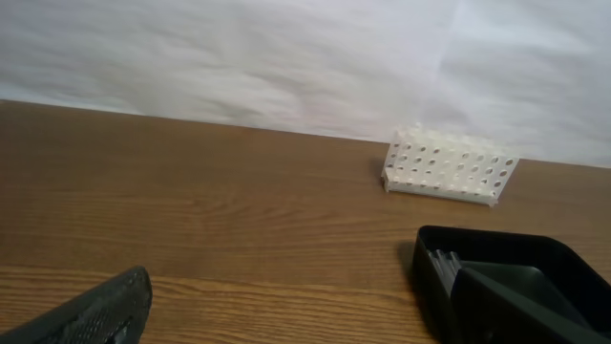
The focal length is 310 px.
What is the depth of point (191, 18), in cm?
52.5
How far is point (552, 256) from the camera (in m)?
0.356
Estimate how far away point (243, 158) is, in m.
0.515
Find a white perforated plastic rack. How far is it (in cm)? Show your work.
Location: (440, 165)
Opposite edges: (446, 196), (454, 136)
Apparent size = sqrt((454 - 446)^2 + (196 - 136)^2) = 61 px
Actual size: about 9.7 cm
Depth = focal length * actual size / apparent size = 310 * 9.7 / 61 = 49.3 cm
